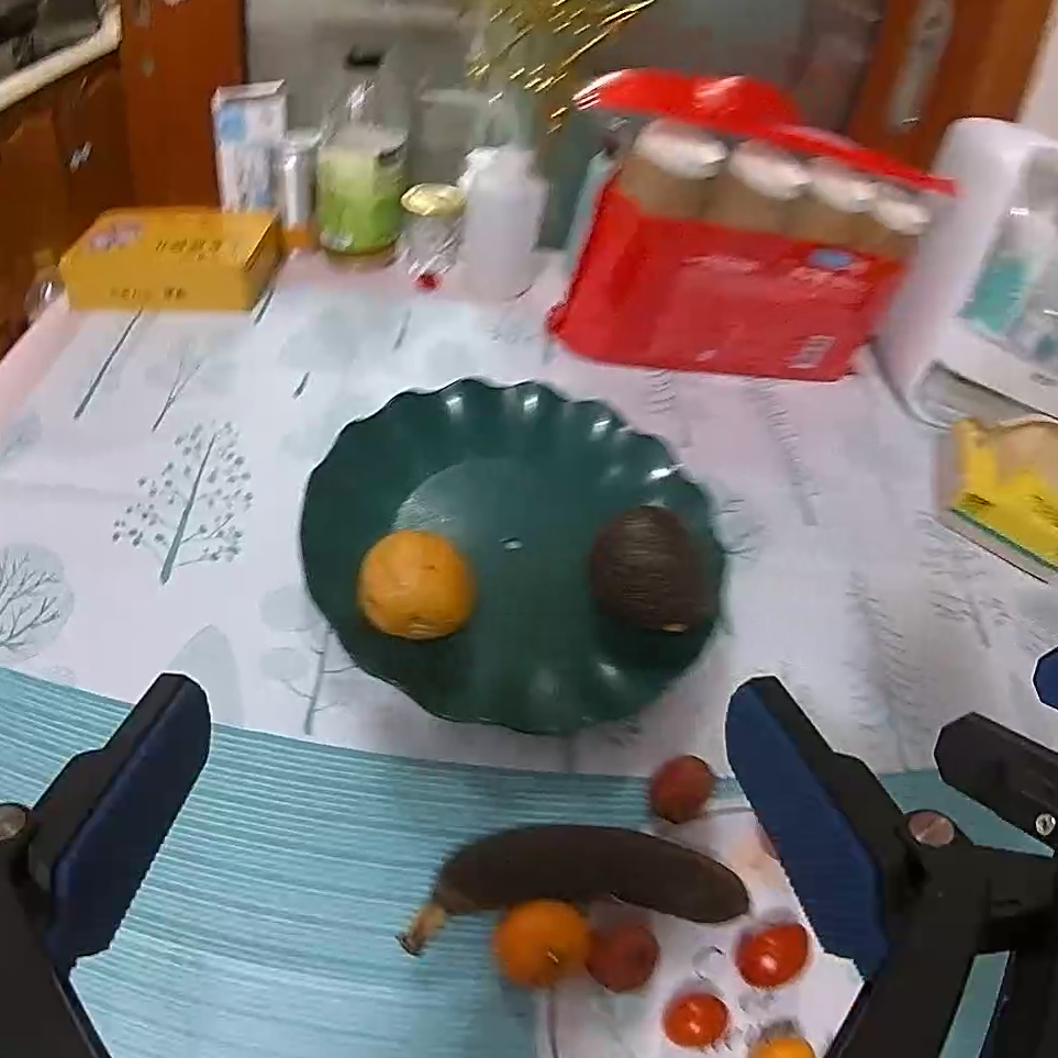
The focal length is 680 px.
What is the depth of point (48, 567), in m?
0.342
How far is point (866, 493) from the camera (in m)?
0.450
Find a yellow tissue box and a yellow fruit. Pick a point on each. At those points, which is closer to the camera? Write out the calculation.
Yellow tissue box: at (136, 257), depth ≈ 48.3 cm
Yellow fruit: at (418, 585), depth ≈ 30.6 cm
Comparison: 30.6 < 48.3
Closer: yellow fruit
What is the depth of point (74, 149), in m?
1.393
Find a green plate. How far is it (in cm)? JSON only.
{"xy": [521, 470], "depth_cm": 41.8}
